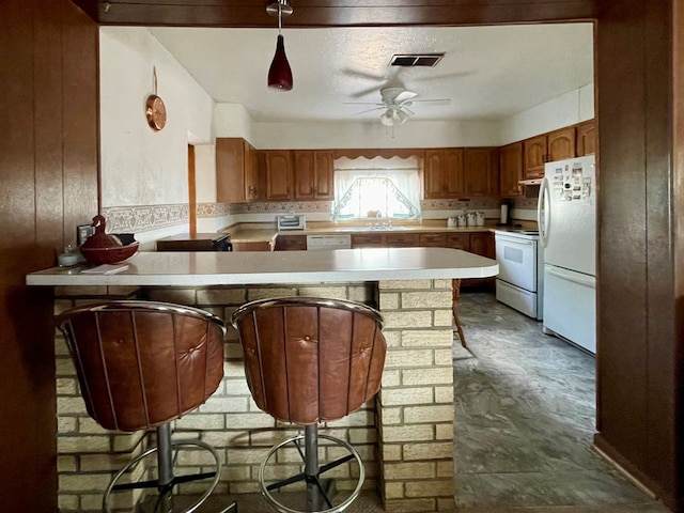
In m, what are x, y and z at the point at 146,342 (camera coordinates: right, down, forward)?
(-0.56, 0.25, 1.32)

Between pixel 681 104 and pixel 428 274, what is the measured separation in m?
1.17

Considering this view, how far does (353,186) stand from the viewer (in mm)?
6598

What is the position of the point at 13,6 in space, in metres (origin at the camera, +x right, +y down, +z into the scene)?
(-1.07, -0.81, 1.48)

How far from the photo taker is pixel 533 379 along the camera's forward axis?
3180 mm

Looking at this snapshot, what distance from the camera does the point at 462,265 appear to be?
5.28 ft

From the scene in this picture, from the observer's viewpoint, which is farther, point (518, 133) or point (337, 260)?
point (518, 133)

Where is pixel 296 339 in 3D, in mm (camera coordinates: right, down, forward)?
(-132, 241, 1333)

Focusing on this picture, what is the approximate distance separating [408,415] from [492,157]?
5.22 m

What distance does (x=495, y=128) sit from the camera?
6.30 meters

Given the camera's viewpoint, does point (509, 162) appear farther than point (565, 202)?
Yes

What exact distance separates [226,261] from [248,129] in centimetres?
406

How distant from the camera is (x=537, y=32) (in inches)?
118

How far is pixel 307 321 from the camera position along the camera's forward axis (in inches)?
52.1

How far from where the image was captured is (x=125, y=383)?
4.38 feet

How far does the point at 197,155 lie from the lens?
443 cm

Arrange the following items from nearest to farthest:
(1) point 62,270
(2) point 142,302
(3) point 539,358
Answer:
(2) point 142,302, (1) point 62,270, (3) point 539,358

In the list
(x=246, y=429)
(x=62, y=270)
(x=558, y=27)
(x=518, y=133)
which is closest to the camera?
(x=62, y=270)

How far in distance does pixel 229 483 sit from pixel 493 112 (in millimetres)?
5250

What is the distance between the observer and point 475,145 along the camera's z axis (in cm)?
630

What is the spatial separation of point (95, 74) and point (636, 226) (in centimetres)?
245

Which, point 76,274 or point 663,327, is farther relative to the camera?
point 663,327

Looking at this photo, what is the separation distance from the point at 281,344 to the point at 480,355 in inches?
109
